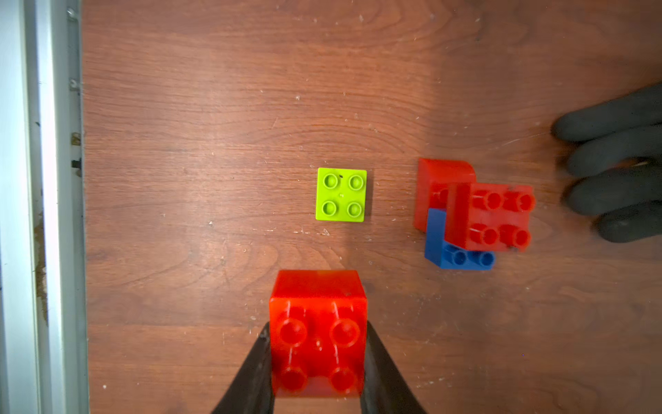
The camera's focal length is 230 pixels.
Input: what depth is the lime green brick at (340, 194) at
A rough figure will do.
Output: 15 centimetres
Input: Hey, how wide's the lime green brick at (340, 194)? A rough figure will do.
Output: 3 centimetres
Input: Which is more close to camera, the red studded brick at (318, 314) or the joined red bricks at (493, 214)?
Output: the red studded brick
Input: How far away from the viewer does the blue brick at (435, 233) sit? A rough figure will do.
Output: 14 centimetres
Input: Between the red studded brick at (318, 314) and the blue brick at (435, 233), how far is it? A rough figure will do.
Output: 10 centimetres
